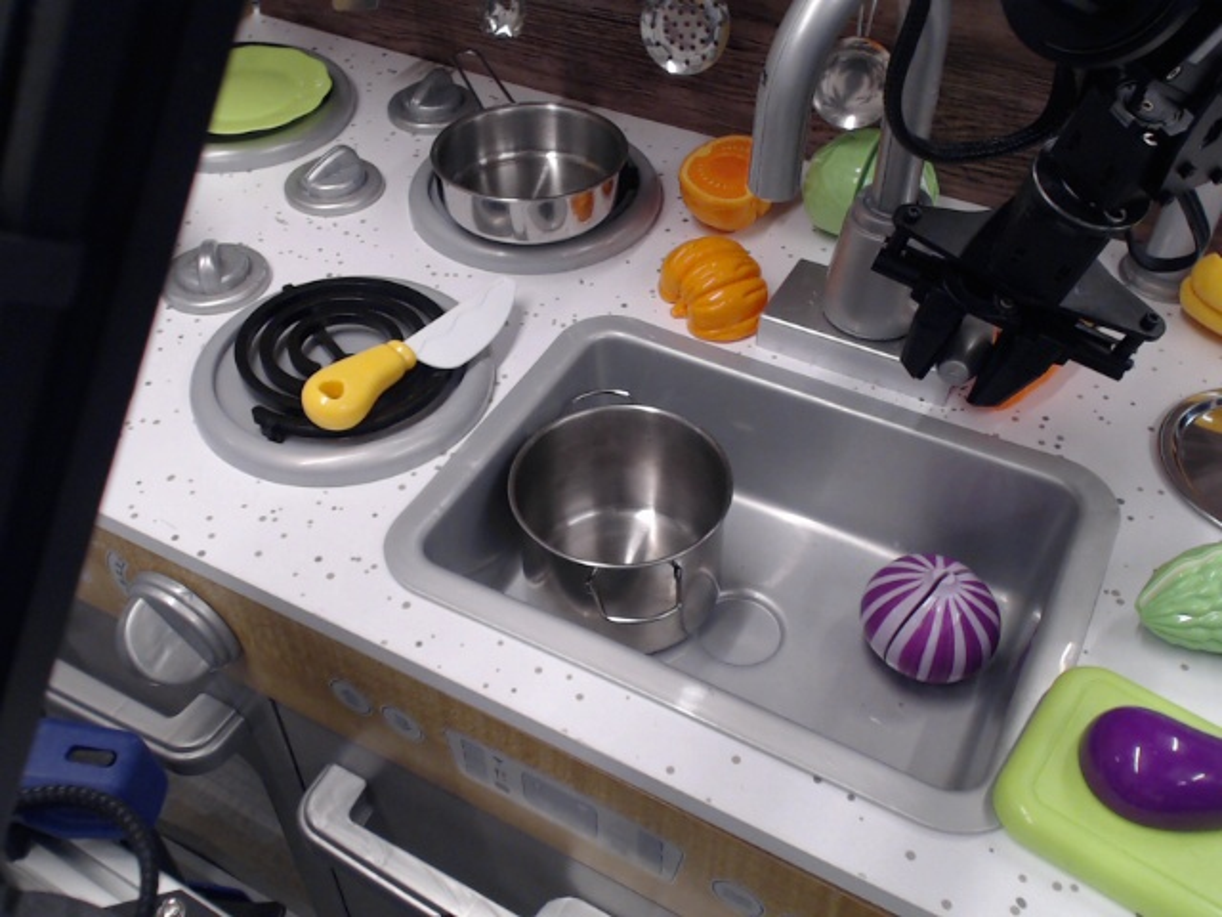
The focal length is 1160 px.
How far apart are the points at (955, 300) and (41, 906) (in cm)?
34.4
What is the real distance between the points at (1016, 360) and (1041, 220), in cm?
7.0
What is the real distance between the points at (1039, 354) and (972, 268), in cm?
4.3
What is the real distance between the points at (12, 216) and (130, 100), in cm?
1.8
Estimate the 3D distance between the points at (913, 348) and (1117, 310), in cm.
7.5
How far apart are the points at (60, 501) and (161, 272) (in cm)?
3.4
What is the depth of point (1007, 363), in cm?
45.8
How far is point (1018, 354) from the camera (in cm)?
44.5
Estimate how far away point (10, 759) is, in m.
0.170
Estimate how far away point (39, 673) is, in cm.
16.5
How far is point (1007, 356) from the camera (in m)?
0.465
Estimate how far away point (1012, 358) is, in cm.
45.2
